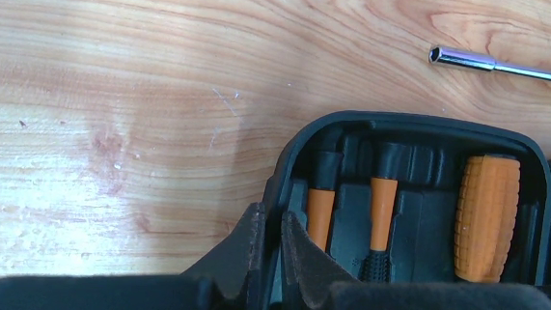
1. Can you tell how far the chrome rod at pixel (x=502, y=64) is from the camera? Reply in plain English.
20.3 centimetres or so.
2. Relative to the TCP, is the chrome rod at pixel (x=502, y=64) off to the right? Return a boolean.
True
